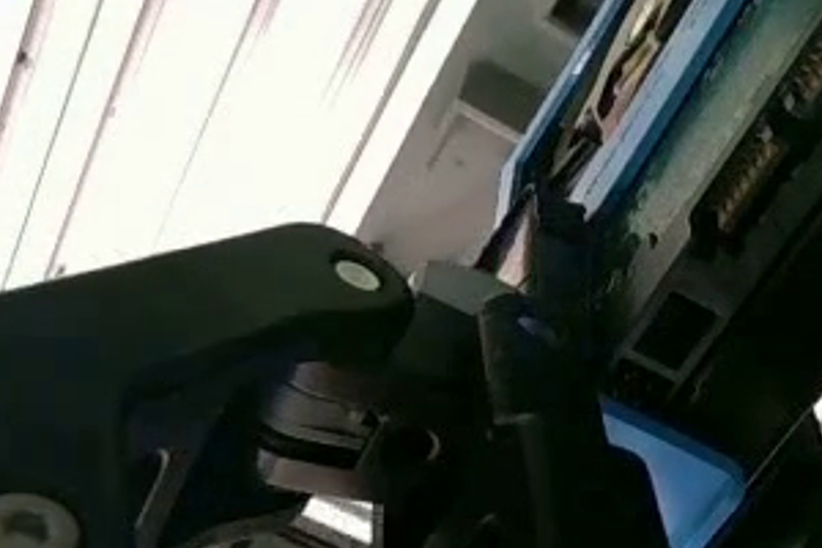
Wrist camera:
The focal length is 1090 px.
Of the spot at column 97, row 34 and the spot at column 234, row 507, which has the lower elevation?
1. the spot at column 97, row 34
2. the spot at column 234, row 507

1

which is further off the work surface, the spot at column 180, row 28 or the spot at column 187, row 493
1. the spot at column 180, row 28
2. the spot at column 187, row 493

2

